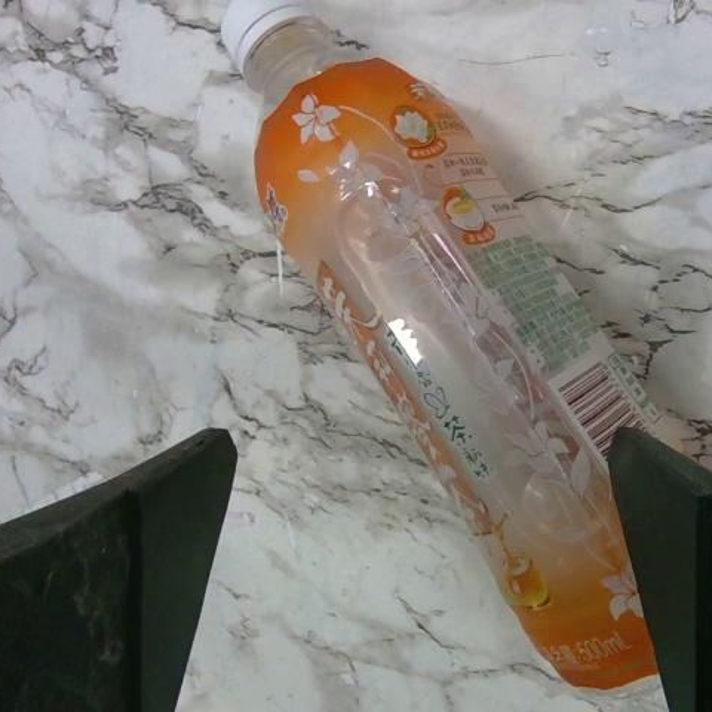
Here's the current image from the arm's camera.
- Determine whether the bottle at column 404, row 230 is within 10 centimetres of the end-effector fingertips. Return a boolean.
- true
